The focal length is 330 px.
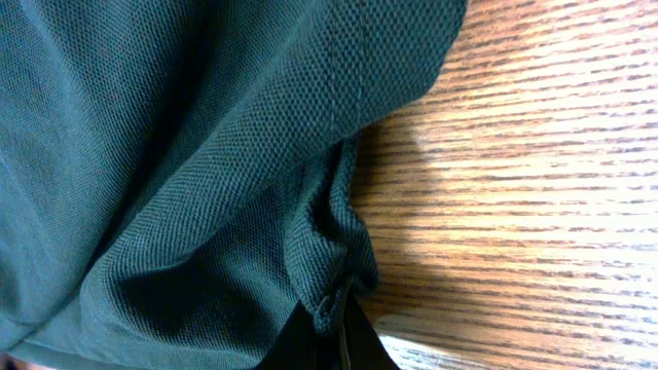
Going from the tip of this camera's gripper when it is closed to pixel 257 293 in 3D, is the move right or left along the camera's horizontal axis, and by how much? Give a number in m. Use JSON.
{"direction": "left", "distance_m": 0.022}

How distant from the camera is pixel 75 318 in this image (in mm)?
171

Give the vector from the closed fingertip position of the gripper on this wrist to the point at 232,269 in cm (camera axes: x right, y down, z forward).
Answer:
(-3.0, -0.7, 1.2)

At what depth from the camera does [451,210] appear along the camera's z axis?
77 millimetres

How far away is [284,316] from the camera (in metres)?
0.106

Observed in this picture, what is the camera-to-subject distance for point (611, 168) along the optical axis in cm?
6.2

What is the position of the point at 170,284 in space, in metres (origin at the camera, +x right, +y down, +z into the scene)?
(-0.050, 0.032, 0.107)

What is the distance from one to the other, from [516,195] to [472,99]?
2.2 centimetres

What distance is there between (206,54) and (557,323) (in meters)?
0.110

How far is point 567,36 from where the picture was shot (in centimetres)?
6.0

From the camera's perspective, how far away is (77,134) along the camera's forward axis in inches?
4.13

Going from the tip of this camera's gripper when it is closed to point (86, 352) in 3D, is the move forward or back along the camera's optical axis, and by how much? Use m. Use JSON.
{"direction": "forward", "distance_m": 0.083}

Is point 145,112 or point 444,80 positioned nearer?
point 444,80

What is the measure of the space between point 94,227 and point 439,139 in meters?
0.123

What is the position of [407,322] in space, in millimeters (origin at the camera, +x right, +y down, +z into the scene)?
(22, 37, 89)

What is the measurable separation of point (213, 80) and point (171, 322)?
0.253 feet

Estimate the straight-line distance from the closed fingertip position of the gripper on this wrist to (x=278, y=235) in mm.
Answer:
24

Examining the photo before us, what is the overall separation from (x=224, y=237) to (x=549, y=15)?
0.311ft

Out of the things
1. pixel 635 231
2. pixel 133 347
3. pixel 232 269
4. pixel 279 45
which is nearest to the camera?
pixel 635 231

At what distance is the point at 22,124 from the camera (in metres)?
0.134

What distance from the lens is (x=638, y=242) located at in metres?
0.063

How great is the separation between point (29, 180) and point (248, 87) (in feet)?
0.398

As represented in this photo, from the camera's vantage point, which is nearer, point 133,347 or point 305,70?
point 305,70

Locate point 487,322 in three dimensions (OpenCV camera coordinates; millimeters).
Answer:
(39, 33, 79)

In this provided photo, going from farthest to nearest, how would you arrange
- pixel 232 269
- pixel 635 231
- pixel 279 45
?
1. pixel 232 269
2. pixel 279 45
3. pixel 635 231

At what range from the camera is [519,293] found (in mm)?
74

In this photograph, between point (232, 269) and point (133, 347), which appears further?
point (133, 347)
